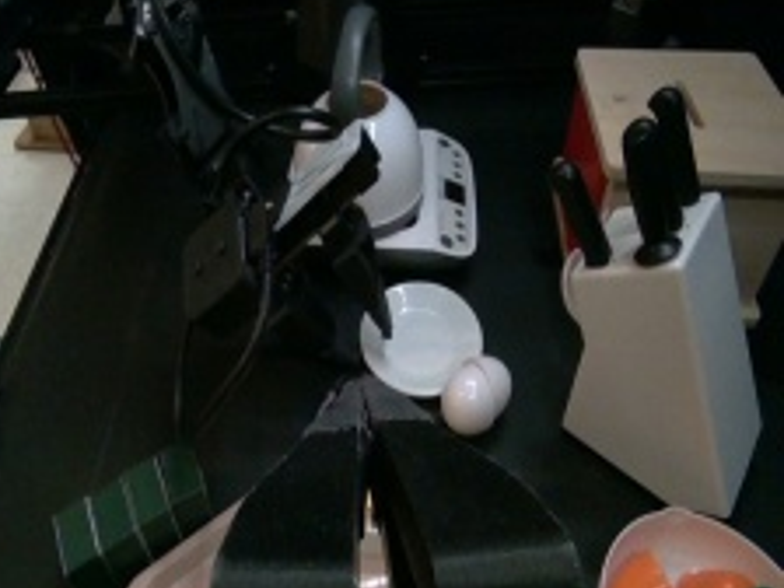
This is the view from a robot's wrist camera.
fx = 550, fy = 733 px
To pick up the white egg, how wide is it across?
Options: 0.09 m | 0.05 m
0.05 m

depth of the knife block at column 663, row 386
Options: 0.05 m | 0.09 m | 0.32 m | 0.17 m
0.32 m

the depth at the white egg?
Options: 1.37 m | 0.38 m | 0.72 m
0.38 m

